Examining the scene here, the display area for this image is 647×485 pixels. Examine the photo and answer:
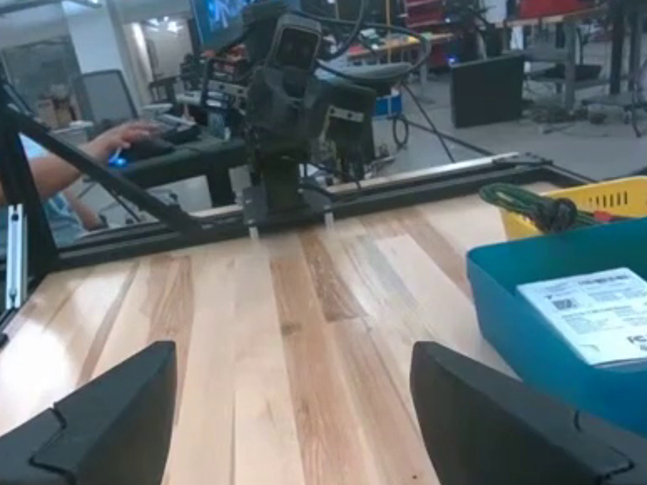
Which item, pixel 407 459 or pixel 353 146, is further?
pixel 353 146

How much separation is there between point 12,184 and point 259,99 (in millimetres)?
385

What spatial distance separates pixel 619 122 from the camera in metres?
4.252

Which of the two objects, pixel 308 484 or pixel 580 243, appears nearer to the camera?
pixel 308 484

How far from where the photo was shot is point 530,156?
0.864m

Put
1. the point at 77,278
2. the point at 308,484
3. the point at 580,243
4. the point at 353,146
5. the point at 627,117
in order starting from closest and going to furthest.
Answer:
1. the point at 308,484
2. the point at 580,243
3. the point at 353,146
4. the point at 77,278
5. the point at 627,117

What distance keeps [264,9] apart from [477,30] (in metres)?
3.949

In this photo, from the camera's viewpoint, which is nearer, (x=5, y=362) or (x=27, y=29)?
(x=5, y=362)

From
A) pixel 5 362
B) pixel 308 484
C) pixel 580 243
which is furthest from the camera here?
pixel 5 362

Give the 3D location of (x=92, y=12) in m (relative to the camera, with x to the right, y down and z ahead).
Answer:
(-1.415, -1.414, 3.213)

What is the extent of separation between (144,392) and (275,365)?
382mm

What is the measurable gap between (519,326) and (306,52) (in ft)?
1.209

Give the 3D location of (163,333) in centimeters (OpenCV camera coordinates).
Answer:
(-16.2, 9.2, 52.8)

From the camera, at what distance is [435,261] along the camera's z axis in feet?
1.998

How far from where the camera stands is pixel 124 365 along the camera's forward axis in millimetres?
86

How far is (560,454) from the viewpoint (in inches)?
2.66

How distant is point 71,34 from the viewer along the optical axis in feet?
10.484

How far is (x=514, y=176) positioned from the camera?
817 mm

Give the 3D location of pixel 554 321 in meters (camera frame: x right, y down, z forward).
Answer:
(0.159, 0.056, 0.403)

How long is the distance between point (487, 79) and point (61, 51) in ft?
9.934

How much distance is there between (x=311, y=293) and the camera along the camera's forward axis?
57.5 centimetres

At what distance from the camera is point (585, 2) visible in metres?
4.073

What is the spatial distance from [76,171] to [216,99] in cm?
30.9
